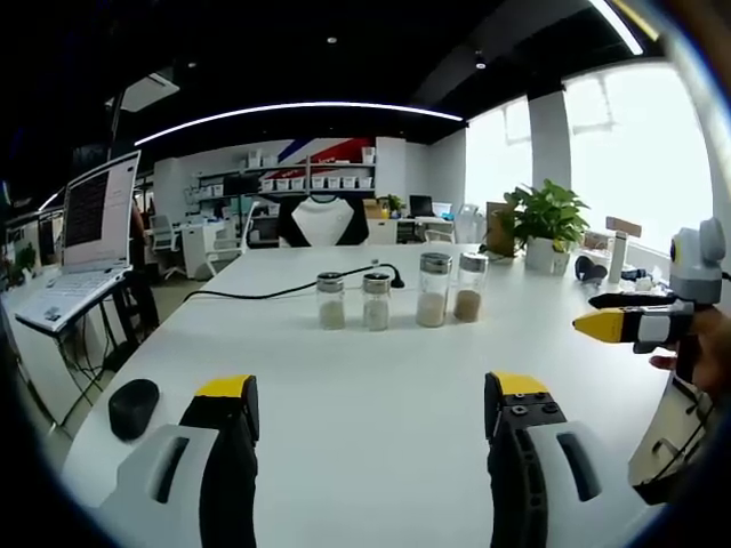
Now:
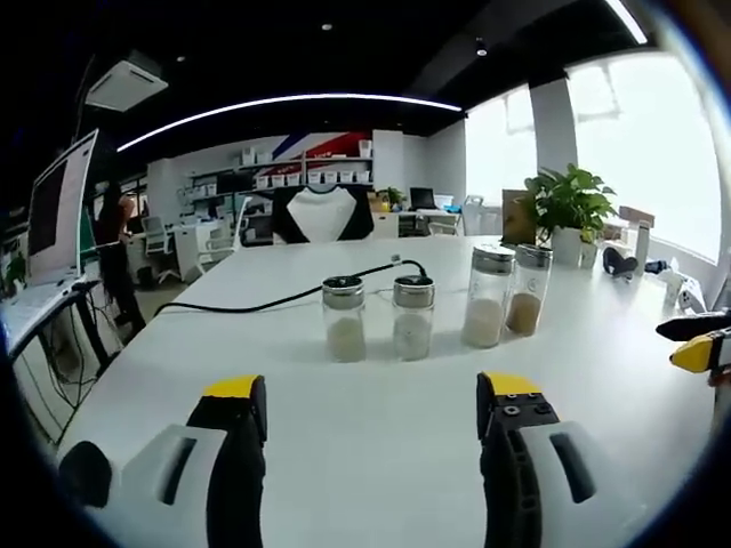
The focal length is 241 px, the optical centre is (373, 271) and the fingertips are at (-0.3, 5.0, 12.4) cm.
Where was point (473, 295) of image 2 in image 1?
[425, 289]
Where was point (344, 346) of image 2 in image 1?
[331, 319]
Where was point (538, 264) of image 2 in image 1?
[477, 268]
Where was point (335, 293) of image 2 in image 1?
[324, 282]
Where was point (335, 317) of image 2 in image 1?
[324, 300]
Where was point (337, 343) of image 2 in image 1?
[326, 317]
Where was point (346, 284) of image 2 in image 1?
[332, 277]
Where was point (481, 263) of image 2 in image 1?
[425, 266]
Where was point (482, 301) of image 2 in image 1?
[430, 294]
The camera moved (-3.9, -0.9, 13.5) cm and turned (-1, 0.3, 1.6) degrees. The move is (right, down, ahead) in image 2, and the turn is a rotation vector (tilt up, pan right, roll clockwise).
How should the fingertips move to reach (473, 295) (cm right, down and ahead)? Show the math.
In image 1: (425, 289)
Lens distortion: too large to triangulate
Depth by eye ≈ 27.3 cm
Right of the camera ≈ 12.2 cm
Down from the camera ≈ 2.8 cm
From the fingertips = (right, down, depth) − fingertips = (12.2, 2.8, 27.3) − (-0.3, 5.0, 12.4) = (12.5, -2.2, 14.9) cm
Between the fingers? no
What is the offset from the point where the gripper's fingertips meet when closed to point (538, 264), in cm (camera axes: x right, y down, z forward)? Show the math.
In image 1: (477, 268)
Lens distortion: too large to triangulate
Depth by eye ≈ 26.2 cm
Right of the camera ≈ 21.8 cm
Down from the camera ≈ -1.0 cm
From the fingertips = (right, down, depth) − fingertips = (21.8, -1.0, 26.2) − (-0.3, 5.0, 12.4) = (22.1, -6.0, 13.8) cm
Between the fingers? no
